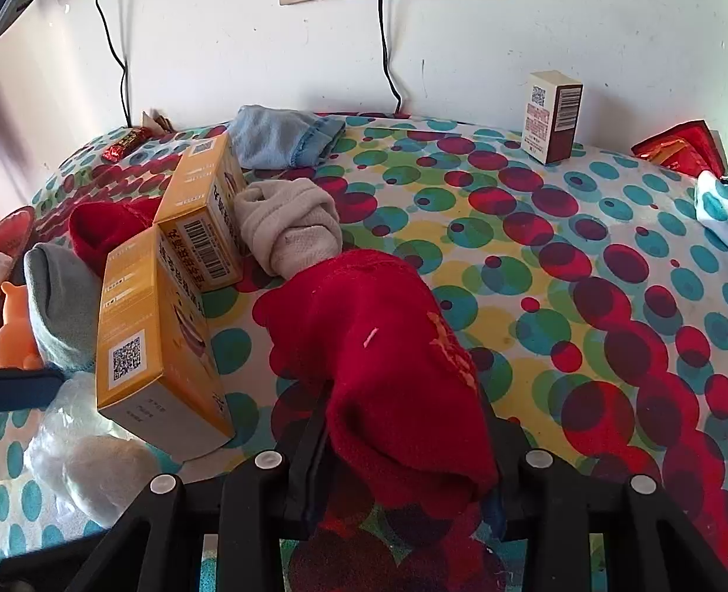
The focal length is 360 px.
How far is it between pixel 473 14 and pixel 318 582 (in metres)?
0.333

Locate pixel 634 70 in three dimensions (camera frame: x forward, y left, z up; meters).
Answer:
(0.174, -0.197, 0.174)

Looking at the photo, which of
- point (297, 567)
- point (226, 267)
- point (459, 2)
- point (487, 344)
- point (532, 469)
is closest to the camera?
point (532, 469)

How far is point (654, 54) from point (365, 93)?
0.807 feet

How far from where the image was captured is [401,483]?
2.78 inches

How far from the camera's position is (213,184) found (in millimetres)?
157

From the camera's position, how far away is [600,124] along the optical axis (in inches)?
8.73

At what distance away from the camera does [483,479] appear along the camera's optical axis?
0.065 m

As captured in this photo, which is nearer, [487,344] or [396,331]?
[396,331]

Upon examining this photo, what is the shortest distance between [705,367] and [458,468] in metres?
0.143

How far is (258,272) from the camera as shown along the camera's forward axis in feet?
0.607

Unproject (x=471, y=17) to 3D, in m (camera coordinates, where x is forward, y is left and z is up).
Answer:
(0.200, -0.073, 0.207)

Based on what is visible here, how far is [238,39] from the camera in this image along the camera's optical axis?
26.7 centimetres

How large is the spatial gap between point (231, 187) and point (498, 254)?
148 mm

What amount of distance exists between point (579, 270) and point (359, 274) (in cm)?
11.8

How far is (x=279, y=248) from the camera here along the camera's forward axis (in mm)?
157

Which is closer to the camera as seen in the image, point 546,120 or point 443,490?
point 443,490

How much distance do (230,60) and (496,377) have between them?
362 millimetres

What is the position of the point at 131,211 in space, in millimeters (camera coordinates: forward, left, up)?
(170, 132, 47)

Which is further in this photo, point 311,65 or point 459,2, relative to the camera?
point 311,65

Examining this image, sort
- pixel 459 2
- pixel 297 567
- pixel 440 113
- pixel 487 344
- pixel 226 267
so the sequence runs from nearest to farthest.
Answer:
pixel 297 567 → pixel 487 344 → pixel 226 267 → pixel 459 2 → pixel 440 113

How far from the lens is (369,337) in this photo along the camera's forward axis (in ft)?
0.264

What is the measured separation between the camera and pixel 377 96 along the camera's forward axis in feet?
0.921
